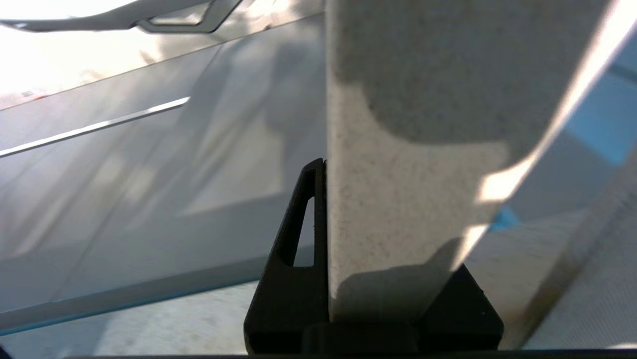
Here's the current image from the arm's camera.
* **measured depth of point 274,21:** 30 inches
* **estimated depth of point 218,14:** 24 inches
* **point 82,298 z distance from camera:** 9 inches
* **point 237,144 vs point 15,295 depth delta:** 4 inches
